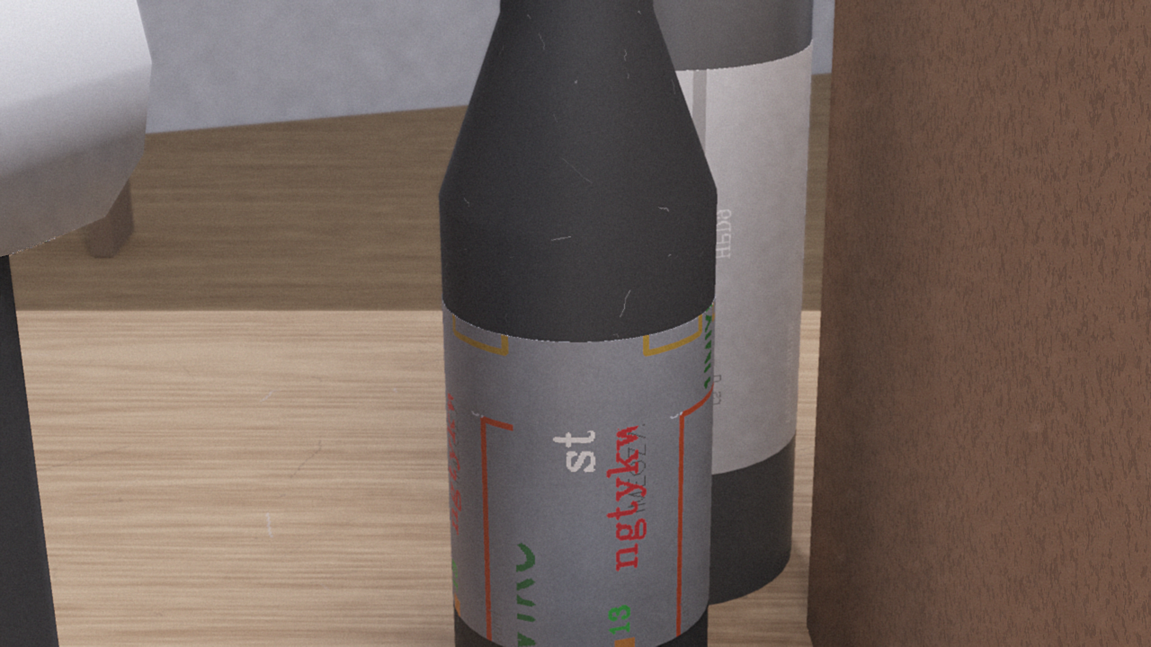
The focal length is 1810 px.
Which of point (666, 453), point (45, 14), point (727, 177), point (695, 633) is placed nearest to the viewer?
point (45, 14)

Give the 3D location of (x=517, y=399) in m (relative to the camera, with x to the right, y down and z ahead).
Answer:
(-0.012, 0.016, 0.378)

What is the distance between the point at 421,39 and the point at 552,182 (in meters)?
3.716

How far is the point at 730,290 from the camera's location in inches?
18.29

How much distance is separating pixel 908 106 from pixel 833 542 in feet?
0.438

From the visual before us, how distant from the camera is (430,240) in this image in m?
3.215

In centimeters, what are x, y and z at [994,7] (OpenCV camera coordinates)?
(6.7, -5.0, 28.9)

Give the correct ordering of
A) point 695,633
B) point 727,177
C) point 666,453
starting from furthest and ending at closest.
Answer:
1. point 727,177
2. point 695,633
3. point 666,453

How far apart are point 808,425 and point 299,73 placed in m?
3.465

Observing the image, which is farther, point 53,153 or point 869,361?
point 869,361

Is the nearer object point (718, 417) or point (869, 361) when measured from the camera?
point (869, 361)

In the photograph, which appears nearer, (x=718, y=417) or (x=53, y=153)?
(x=53, y=153)

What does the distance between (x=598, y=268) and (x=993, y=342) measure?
0.096 metres

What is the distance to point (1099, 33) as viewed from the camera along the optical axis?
239mm

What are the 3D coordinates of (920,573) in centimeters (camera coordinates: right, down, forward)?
(6.7, 4.8, 35.0)

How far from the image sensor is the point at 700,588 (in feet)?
1.349

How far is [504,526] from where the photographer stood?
0.391 m

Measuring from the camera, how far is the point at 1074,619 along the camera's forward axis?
255mm

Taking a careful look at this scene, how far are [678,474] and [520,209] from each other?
0.070m

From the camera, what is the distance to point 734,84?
1.459 ft

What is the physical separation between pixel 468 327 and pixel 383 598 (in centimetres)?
14.6

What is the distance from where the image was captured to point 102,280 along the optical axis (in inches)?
119.35

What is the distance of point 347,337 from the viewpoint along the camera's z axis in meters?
0.684
